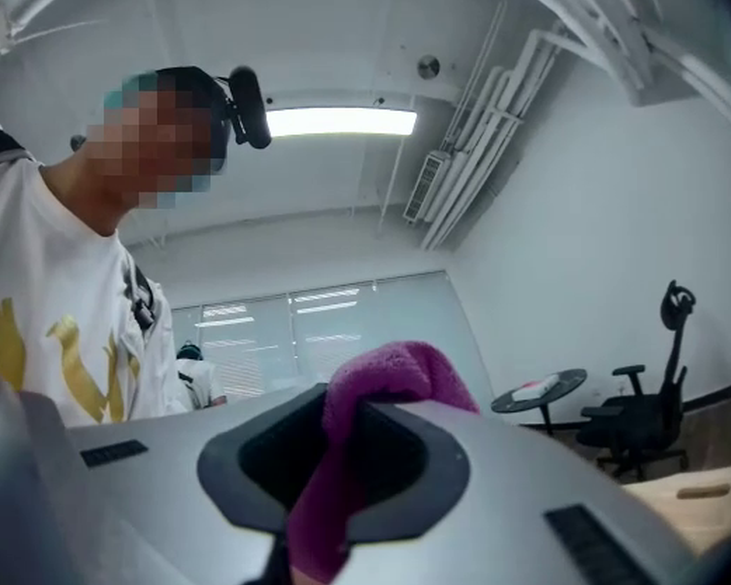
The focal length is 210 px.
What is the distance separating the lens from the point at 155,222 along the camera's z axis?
193.7cm

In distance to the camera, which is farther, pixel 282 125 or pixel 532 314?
pixel 532 314

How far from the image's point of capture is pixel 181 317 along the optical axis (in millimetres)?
2080

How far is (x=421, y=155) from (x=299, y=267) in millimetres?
2017

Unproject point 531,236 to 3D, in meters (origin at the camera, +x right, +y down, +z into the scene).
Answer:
(1.629, -0.522, 1.792)

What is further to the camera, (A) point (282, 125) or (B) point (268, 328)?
(B) point (268, 328)

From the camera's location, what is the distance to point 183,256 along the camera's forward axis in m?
2.310

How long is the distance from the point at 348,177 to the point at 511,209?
1854 millimetres

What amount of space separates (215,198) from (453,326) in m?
3.311

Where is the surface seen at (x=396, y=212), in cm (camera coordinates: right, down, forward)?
(49.2, -122.6, 314.7)

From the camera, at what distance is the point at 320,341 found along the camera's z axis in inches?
89.34

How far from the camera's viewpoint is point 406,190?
2.646 meters

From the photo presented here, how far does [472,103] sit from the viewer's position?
59.03 inches

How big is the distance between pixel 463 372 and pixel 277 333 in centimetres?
218.1

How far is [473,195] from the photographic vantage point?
84.12 inches

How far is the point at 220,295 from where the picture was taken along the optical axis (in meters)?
2.229

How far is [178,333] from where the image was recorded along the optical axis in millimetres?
2009

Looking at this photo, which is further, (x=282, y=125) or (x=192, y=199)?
(x=192, y=199)

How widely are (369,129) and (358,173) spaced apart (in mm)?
951

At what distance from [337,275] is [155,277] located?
261.0 cm

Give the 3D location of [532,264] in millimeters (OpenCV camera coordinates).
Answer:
(1640, -253, 1821)
